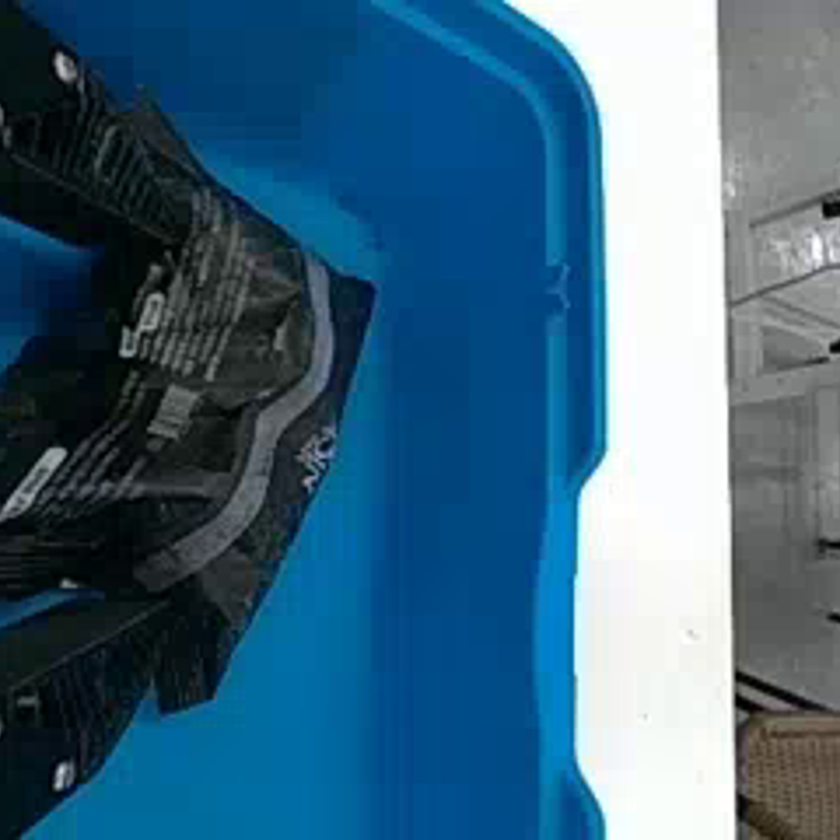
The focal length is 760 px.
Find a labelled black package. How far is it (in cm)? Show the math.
Pixel: (141, 460)
Edges: (22, 351), (303, 514)
Apparent span = sqrt((303 - 22)^2 + (514 - 351)^2) = 325 px
Physical span: about 7.9 cm
Distance from the camera = focal length * physical span / apparent span = 760 * 7.9 / 325 = 18.5 cm
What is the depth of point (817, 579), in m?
1.90
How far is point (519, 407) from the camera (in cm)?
21.1
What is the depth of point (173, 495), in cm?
17.5
